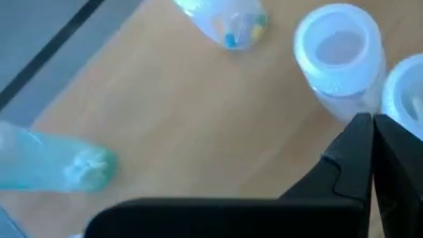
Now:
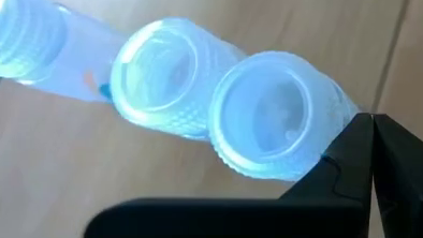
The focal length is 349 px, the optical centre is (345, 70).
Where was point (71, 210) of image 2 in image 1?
[177, 129]
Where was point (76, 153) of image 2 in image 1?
[190, 85]
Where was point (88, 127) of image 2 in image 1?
[205, 66]
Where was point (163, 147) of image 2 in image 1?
[266, 100]
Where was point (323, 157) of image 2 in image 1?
on the gripper
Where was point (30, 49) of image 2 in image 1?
out of view
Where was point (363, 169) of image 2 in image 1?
on the gripper
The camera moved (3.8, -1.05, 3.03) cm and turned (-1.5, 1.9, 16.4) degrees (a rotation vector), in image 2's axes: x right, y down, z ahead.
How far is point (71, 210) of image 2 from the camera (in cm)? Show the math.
Same point in image 1: (177, 129)
Lens distortion: too large to triangulate
Depth ≈ 15.3 cm
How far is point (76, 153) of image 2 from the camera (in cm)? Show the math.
Same point in image 1: (190, 85)
Lens distortion: small
Corrected for the turn = (190, 85) rotated by (1.5, -1.9, -16.4) degrees = (186, 121)
Shift in x = 186 - 76 = 110 px
Pixels from centre = 186 - 345 = -159 px
Depth = (focal length · move right - pixels from centre · move ahead) / shift = (349 · 3.8 - (-159) · 3.03) / 110 = (1326.2 - (-481.77)) / 110 = 1807.97 / 110 = 16.4 cm
